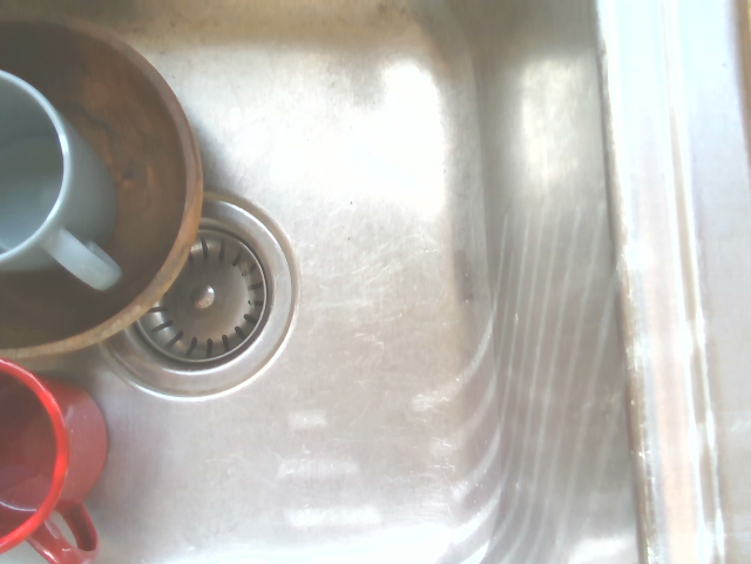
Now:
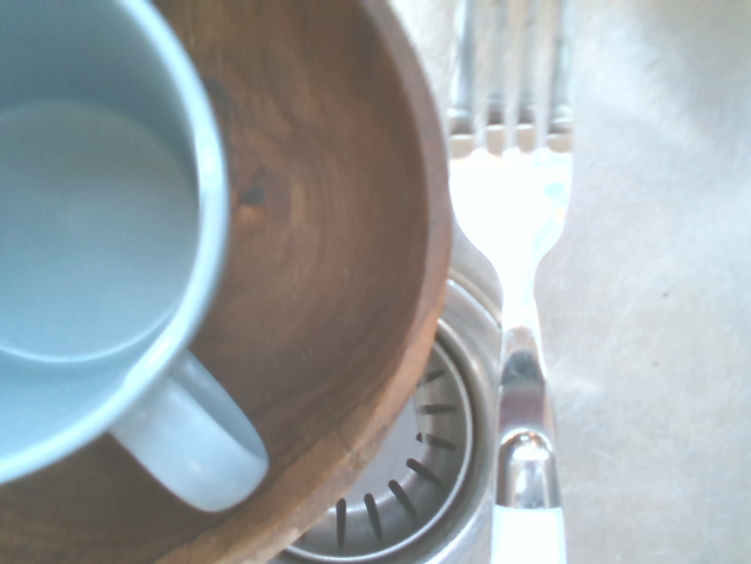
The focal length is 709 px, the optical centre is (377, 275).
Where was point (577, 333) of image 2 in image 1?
[307, 227]
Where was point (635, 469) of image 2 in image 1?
[344, 294]
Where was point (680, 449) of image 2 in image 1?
[367, 281]
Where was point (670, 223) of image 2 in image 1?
[349, 166]
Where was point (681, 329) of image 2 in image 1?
[361, 219]
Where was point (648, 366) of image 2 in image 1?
[345, 240]
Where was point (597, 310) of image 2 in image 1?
[316, 214]
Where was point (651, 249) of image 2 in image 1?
[341, 180]
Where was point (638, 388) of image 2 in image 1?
[342, 252]
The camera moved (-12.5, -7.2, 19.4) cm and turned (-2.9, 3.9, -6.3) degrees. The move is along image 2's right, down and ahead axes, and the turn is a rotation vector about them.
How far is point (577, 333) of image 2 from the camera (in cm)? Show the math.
In image 1: (307, 227)
Lens distortion: small
Without the rotation = (307, 227) rotated by (2.9, -3.9, 6.3) degrees = (265, 180)
Disparity in x = 265 − 577 = -312 px
Pixels from centre = 265 − 377 = -112 px
Depth = (focal length × move right − pixels from centre × move ahead) ÷ disparity = (709 × (-12.5) − (-112) × 19.4) ÷ (-312) = (-8862.5 − (-2172.8)) ÷ (-312) = -6689.7 ÷ (-312) = 21.4 cm
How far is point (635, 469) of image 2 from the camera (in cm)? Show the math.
In image 1: (344, 294)
Lens distortion: small
Without the rotation = (344, 294) rotated by (2.9, -3.9, 6.3) degrees = (296, 252)
Disparity in x = 296 − 635 = -339 px
Pixels from centre = 296 − 377 = -81 px
Depth = (focal length × move right − pixels from centre × move ahead) ÷ disparity = (709 × (-12.5) − (-81) × 19.4) ÷ (-339) = (-8862.5 − (-1571.4)) ÷ (-339) = -7291.1 ÷ (-339) = 21.5 cm
